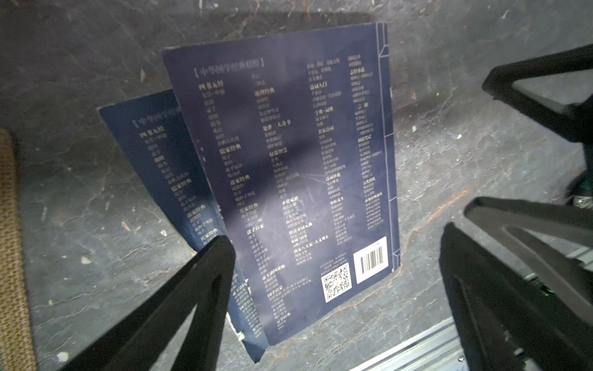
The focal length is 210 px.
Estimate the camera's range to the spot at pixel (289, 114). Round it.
12 centimetres
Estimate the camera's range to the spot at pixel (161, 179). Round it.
11 centimetres
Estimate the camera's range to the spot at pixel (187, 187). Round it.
11 centimetres
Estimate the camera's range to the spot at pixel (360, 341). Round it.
22 centimetres
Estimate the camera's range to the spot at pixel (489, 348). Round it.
7 centimetres
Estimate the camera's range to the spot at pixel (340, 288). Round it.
16 centimetres
